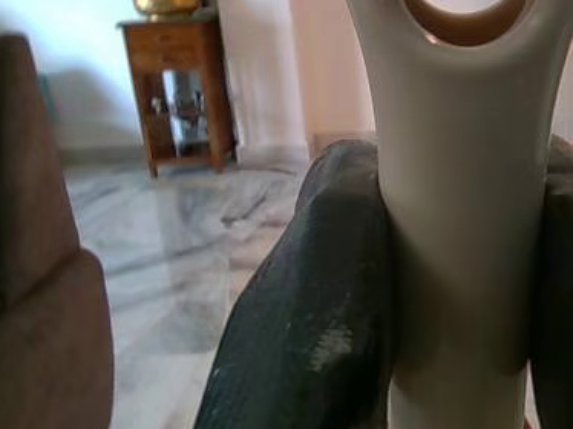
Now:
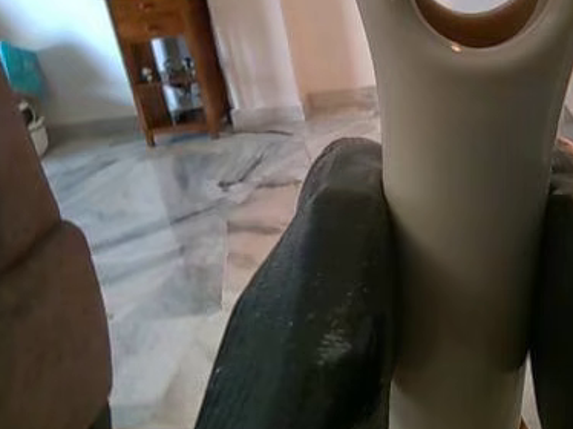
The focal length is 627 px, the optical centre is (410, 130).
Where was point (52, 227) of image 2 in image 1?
[72, 255]
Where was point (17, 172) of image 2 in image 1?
[45, 198]
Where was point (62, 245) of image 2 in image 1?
[79, 274]
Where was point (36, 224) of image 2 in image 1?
[56, 251]
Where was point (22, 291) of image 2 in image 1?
[38, 319]
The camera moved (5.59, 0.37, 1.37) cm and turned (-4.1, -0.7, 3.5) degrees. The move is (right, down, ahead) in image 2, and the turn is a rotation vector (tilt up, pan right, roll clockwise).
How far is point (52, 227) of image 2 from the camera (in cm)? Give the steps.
Same point in image 1: (72, 255)
Lens distortion: small
Corrected for the turn = (72, 255) rotated by (4.1, 0.7, -3.5) degrees = (93, 228)
Parallax in x = 93 - 52 = 41 px
Pixels from centre = 93 - 410 = -317 px
Depth = (focal length × move right - pixels from centre × move ahead) / parallax = (627 × 5.59 - (-317) × 1.37) / 41 = (3504.93 - (-434.29)) / 41 = 3939.22 / 41 = 96.1 cm
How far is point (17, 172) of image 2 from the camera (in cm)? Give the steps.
Same point in image 1: (45, 198)
Lens distortion: small
Corrected for the turn = (45, 198) rotated by (4.1, 0.7, -3.5) degrees = (61, 174)
Parallax in x = 61 - 17 = 44 px
Pixels from centre = 61 - 410 = -349 px
Depth = (focal length × move right - pixels from centre × move ahead) / parallax = (627 × 5.59 - (-349) × 1.37) / 44 = (3504.93 - (-478.13)) / 44 = 3983.06 / 44 = 90.5 cm
